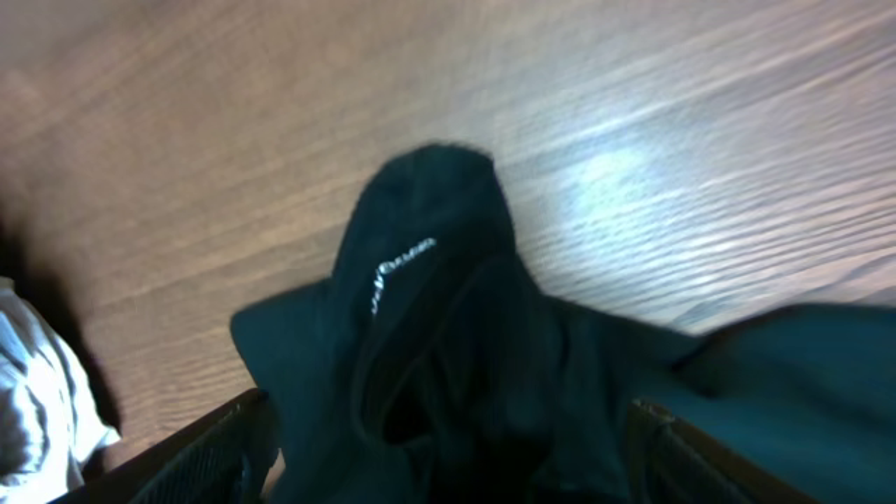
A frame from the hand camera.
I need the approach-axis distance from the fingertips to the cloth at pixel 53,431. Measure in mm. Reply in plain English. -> 119 mm in the pointing direction.
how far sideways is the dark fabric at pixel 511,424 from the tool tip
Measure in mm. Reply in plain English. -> I'd say 30 mm to the right.
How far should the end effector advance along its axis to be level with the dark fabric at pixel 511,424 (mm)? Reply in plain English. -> 86 mm ahead.
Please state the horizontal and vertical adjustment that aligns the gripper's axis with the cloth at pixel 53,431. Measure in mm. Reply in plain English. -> Jog 231 mm to the left and 138 mm down.
